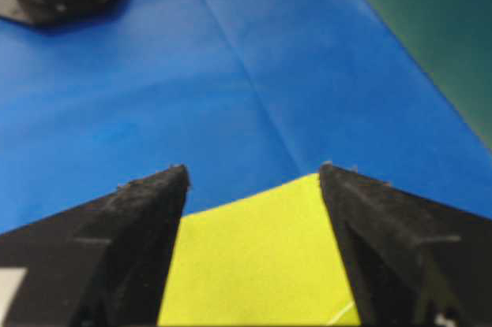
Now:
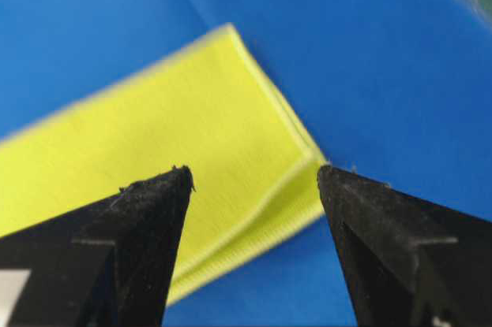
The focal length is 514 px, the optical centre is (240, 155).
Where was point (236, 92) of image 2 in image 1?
[313, 218]
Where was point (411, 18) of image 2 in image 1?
[465, 182]
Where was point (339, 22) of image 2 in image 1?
[405, 176]
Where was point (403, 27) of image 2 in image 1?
[458, 189]
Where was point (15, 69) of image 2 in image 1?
[133, 169]
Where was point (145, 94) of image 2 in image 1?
[237, 207]
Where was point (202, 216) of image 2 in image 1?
[274, 316]
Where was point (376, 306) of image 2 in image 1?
on the gripper
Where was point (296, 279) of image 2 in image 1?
out of view
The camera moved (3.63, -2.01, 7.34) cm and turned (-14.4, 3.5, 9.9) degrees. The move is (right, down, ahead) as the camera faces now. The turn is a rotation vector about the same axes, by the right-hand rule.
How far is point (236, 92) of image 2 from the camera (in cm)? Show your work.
In image 1: (313, 218)
Lens distortion: small
Corrected for the turn = (313, 218) rotated by (14.4, -3.5, -9.9) degrees = (280, 78)
Parallax in x = 280 - 236 = 44 px
Pixels from centre = 280 - 240 = 40 px
Depth = (focal length * move right - pixels from centre * move ahead) / parallax = (514 * 3.63 - 40 * 7.34) / 44 = (1865.82 - 293.6) / 44 = 1572.22 / 44 = 35.7 cm
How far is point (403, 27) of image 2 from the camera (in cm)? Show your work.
In image 1: (458, 189)
Lens distortion: small
Corrected for the turn = (458, 189) rotated by (14.4, -3.5, -9.9) degrees = (418, 24)
Parallax in x = 418 - 403 = 15 px
Pixels from centre = 418 - 240 = 178 px
Depth = (focal length * move right - pixels from centre * move ahead) / parallax = (514 * 3.63 - 178 * 7.34) / 15 = (1865.82 - 1306.52) / 15 = 559.3 / 15 = 37.3 cm
